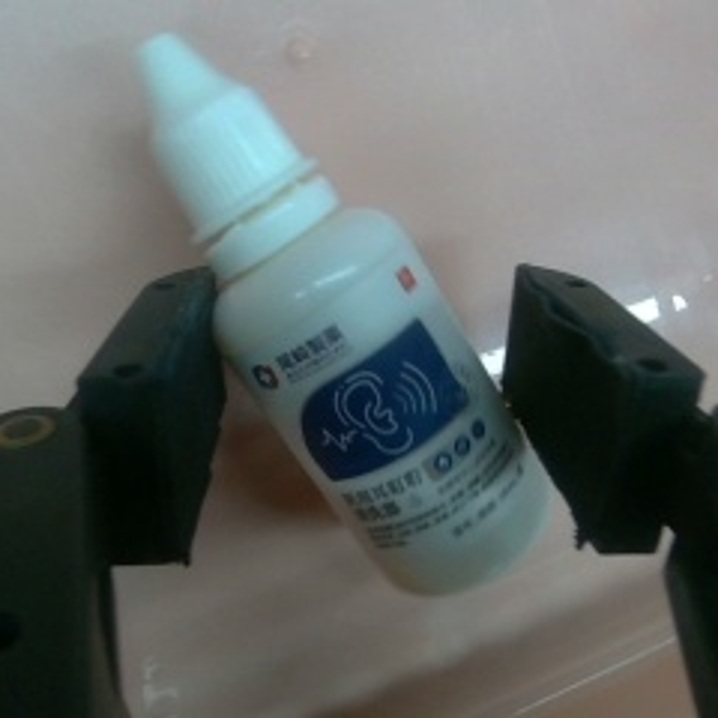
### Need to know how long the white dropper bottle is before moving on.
86 mm

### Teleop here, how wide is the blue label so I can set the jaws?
13 mm

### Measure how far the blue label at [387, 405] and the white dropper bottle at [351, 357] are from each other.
8 mm

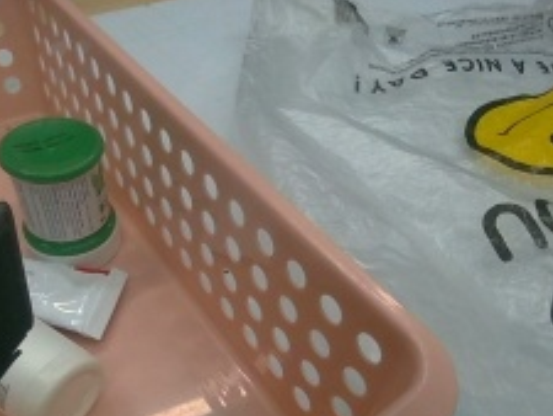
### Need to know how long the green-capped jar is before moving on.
59 mm

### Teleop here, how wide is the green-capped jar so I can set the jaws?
32 mm

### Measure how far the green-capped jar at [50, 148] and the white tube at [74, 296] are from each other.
58 mm

